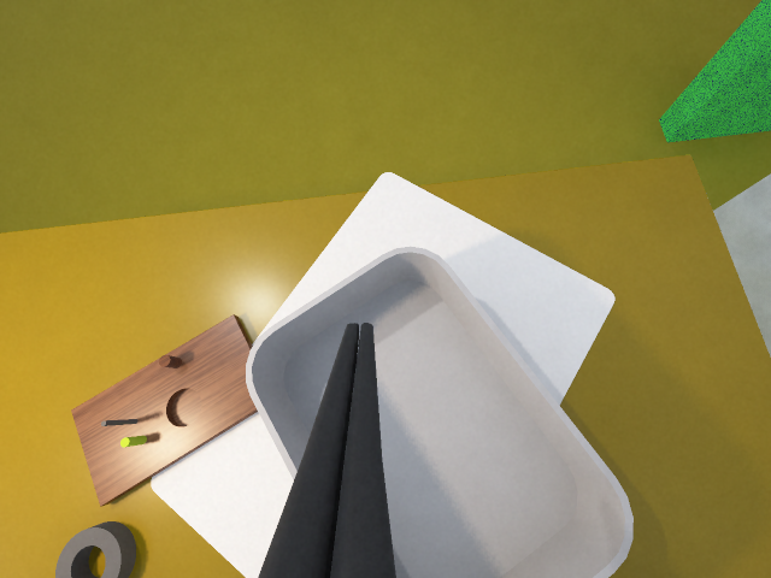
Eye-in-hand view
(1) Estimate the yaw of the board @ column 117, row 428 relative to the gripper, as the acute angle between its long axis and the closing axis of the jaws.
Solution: 31°.
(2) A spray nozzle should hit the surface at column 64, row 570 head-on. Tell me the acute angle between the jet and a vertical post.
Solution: 1°.
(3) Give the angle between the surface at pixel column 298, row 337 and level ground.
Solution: 90°.
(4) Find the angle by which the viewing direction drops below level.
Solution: 72°.
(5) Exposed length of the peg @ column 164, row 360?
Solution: 0.02 m.
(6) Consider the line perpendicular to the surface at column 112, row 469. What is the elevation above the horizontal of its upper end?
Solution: 90°.
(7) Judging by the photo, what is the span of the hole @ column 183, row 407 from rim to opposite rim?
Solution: 0.04 m.
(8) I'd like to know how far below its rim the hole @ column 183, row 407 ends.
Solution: 0.01 m.
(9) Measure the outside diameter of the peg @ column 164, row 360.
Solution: 0.01 m.
